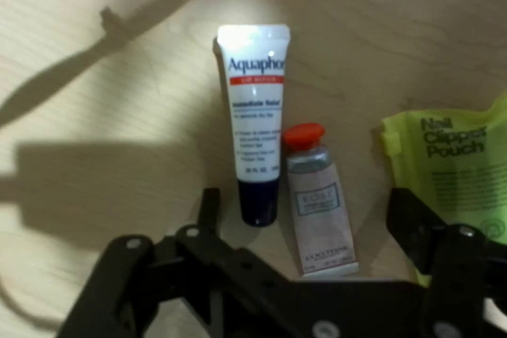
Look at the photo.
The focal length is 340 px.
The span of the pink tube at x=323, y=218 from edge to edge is 2.3 centimetres.
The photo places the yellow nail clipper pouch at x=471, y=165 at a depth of 14.5 centimetres.
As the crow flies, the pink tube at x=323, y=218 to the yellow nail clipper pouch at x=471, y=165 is 6.5 centimetres.
